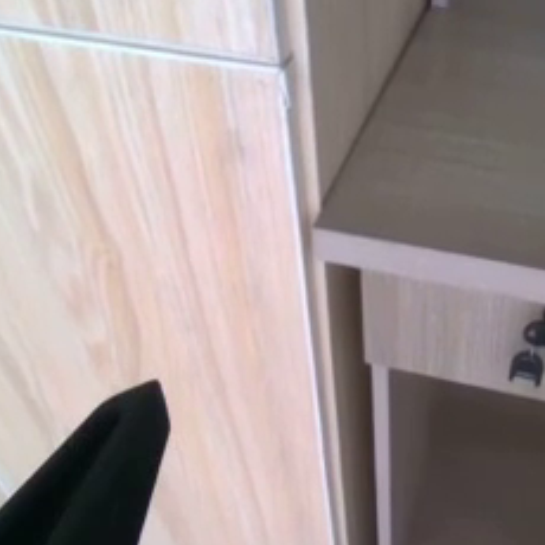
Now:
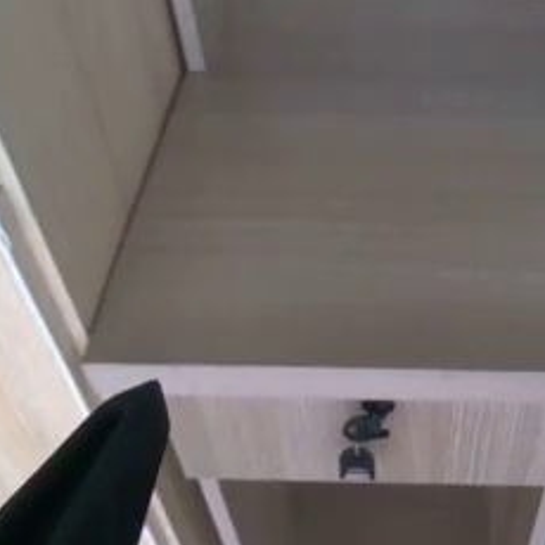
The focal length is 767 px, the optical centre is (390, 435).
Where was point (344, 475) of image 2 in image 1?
[512, 379]
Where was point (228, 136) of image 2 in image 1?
[464, 63]
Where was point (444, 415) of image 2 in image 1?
out of view
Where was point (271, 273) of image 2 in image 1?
[486, 182]
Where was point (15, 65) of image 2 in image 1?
out of view
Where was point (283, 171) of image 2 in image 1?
[509, 99]
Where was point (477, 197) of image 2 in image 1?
out of view
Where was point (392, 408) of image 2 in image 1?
out of view
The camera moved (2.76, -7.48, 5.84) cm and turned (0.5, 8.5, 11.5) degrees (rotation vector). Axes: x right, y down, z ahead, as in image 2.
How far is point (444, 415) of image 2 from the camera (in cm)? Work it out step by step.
Same point in image 1: out of view, so can't triangulate
Estimated depth: about 50.6 cm
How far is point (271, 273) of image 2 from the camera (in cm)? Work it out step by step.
Same point in image 1: (486, 182)
Lens distortion: small
Without the rotation = (486, 182) rotated by (-0.5, -8.5, -11.5) degrees = (321, 187)
Disparity in y = 187 - 273 = -86 px
Pixels from centre = 187 - 435 = -248 px
Depth = (focal length * move down - pixels from centre * move ahead) / disparity = (767 * (-7.48) - (-248) * 5.84) / (-86) = (-5737.16 - (-1448.32)) / (-86) = -4288.84 / (-86) = 49.9 cm
